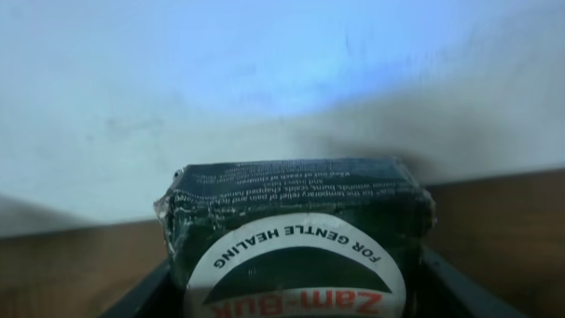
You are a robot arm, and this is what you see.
how much deeper in the frame is the spot at pixel (258, 81) than the spot at pixel (466, 8)
In centimeters, please. Reply in plain English. Answer: Something like 4.7 cm.
Between the spot at pixel (16, 6) and the spot at pixel (482, 146), what's closest to the camera? Reply in plain English. Answer: The nearer one is the spot at pixel (16, 6).
What's the as-the-crow-flies distance from the spot at pixel (466, 8) to the spot at pixel (482, 146) in centimeters? Reply in plain English. Answer: I'd say 11.3 cm.
